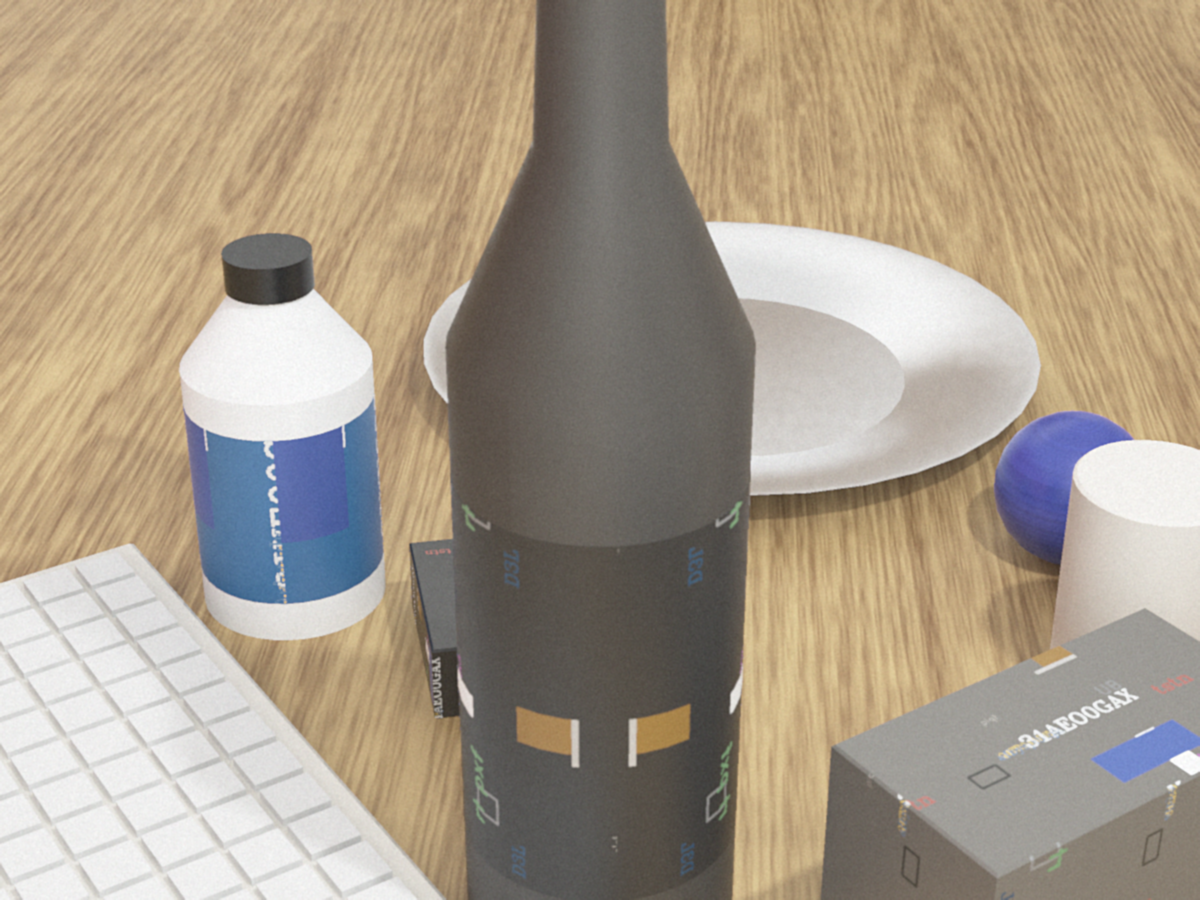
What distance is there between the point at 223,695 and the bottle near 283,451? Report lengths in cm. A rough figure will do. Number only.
8
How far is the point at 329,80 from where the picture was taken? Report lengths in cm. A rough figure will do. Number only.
123
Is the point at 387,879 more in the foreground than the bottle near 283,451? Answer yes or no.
Yes
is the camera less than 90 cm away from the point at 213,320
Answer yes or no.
Yes
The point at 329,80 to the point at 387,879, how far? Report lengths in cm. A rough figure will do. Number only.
75
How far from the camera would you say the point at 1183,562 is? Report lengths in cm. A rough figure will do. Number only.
62
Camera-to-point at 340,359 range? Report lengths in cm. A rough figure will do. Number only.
68
